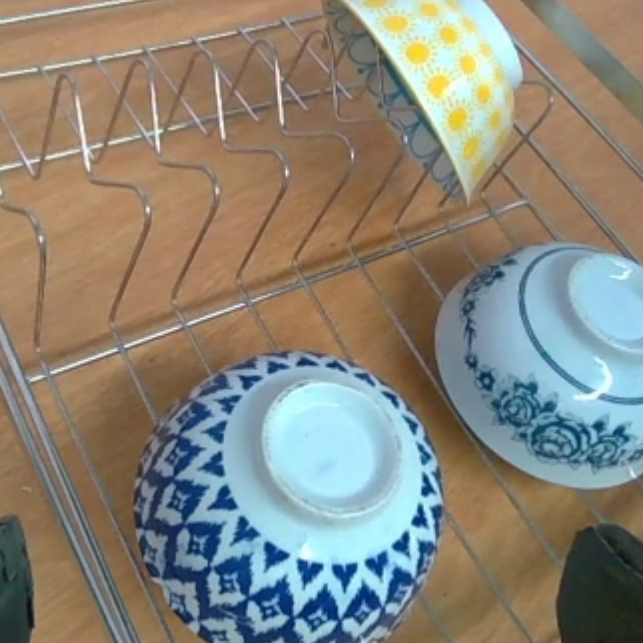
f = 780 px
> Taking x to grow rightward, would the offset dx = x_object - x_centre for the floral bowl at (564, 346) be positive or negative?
Positive
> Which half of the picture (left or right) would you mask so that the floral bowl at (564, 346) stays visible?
Left
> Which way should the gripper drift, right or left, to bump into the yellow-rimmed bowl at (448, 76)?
Right
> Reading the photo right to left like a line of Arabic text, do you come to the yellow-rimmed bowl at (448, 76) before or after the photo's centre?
Before
